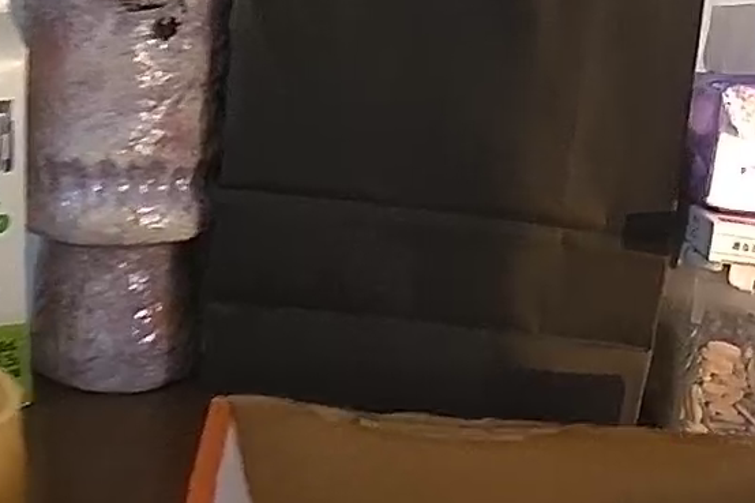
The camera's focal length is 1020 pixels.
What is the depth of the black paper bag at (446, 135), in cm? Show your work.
Real size: about 25.5 cm
Edges: (222, 112), (686, 160)
Size in pixels = sqrt((686 - 222)^2 + (160 - 112)^2) = 466 px
Distance from the camera = focal length * real size / size in pixels = 1020 * 25.5 / 466 = 55.8 cm
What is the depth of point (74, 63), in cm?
50.9
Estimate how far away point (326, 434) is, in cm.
42.2
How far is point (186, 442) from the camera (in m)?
0.535
